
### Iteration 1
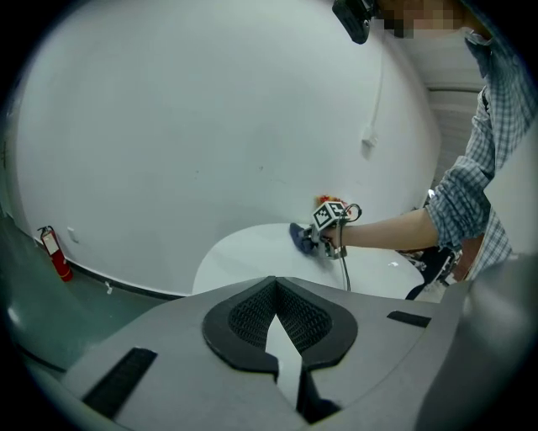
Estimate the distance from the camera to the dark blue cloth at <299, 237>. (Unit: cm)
47.1
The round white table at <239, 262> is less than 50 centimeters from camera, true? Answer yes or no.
yes
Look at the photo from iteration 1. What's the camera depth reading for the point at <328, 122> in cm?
47.5
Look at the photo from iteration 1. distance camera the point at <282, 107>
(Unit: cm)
41.2

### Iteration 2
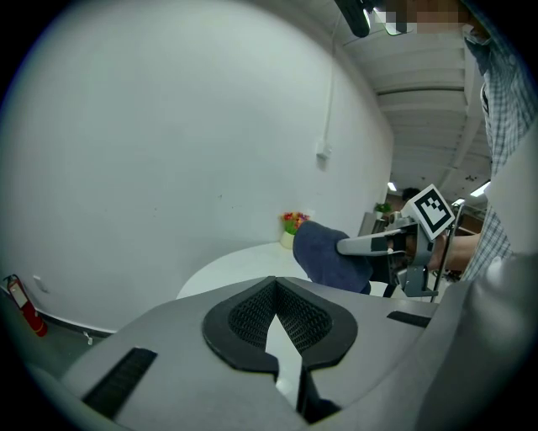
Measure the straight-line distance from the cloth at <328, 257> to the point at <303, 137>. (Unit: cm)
63.9
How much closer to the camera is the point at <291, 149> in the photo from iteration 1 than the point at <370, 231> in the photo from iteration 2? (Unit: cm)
70.8
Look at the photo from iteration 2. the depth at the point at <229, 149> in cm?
45.7
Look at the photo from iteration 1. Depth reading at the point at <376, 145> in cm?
58.1
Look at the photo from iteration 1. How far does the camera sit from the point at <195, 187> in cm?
45.8
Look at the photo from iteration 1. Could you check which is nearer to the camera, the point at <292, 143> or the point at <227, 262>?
point at <227, 262>
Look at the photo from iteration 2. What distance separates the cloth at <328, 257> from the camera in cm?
19.6
